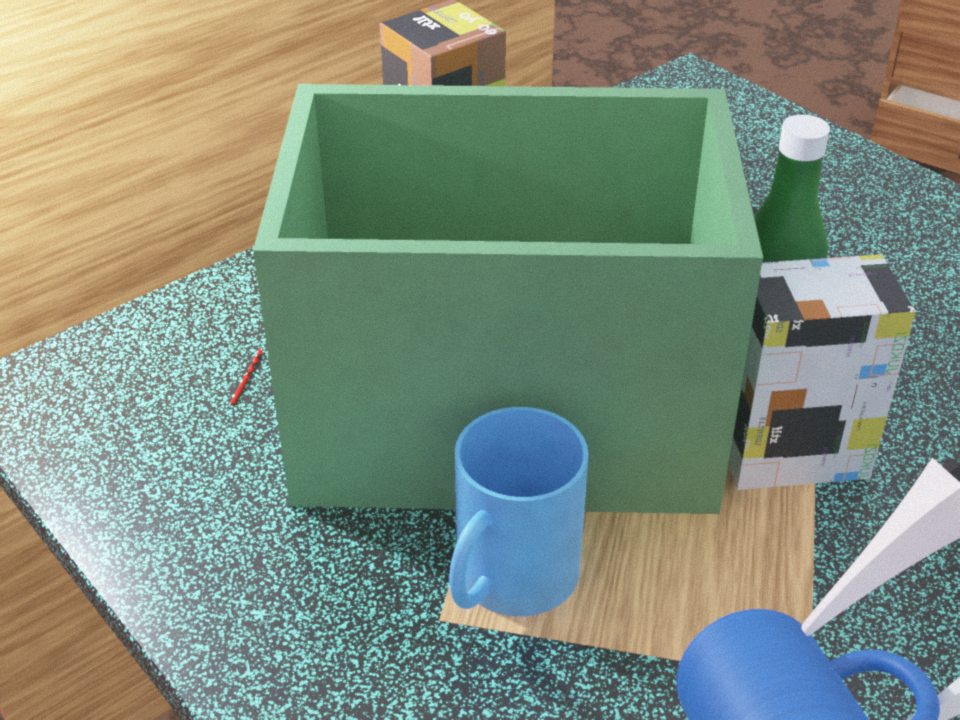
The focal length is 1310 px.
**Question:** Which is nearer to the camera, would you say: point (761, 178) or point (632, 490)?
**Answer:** Point (632, 490).

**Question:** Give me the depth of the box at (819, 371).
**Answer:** 86 cm.

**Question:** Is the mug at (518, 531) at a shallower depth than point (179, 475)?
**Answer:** Yes.

